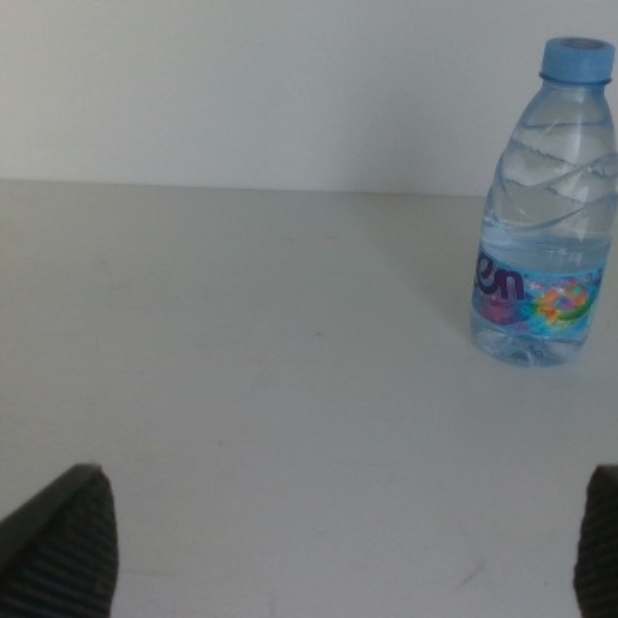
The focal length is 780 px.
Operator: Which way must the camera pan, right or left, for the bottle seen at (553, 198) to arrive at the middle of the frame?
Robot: Right.
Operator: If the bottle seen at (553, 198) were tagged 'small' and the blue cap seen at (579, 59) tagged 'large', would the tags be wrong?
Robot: Yes.
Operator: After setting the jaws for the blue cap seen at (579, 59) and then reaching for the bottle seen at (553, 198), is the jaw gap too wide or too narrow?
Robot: Too narrow.
